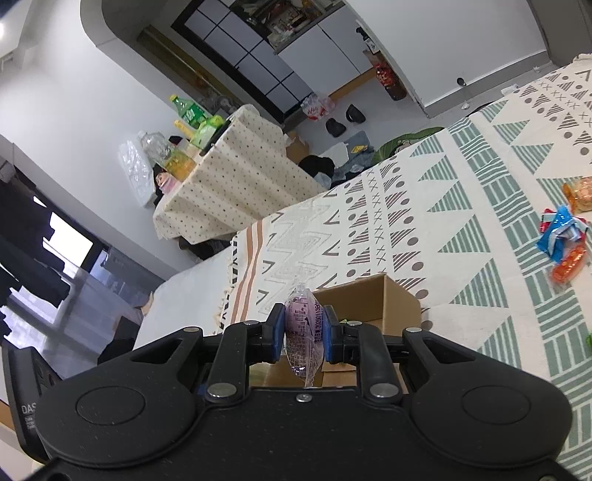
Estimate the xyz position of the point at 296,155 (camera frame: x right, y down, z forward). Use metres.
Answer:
(-0.047, -0.650, 1.972)

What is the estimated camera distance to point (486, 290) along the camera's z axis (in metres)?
0.267

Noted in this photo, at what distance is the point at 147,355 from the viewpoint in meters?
0.068

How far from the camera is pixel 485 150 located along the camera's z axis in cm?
37.1

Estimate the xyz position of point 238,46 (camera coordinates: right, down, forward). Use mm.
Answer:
(-719, -2188, 2433)

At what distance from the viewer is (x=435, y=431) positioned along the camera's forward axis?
40 mm

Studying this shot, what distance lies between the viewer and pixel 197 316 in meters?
0.755

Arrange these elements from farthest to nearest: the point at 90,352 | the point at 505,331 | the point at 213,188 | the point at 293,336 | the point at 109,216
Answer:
the point at 90,352
the point at 109,216
the point at 213,188
the point at 505,331
the point at 293,336

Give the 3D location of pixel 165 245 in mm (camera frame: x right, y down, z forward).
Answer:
(-858, 9, 1578)

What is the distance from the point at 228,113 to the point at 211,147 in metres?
2.301

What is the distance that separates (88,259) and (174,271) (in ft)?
4.853

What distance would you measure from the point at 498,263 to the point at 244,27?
318.9 cm

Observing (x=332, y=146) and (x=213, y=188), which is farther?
(x=332, y=146)

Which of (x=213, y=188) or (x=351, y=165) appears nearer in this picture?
(x=213, y=188)

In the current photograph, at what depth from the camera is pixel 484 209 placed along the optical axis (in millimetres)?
325

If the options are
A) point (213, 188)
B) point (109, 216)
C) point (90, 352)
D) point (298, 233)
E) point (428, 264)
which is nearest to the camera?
point (428, 264)

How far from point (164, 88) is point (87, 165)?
677mm

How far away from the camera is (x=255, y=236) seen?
75.2 centimetres

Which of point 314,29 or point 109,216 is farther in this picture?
point 314,29

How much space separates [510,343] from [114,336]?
289.0cm

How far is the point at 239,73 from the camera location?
270.7cm

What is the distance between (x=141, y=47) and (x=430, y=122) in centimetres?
319.8

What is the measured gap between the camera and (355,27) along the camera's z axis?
1806 millimetres
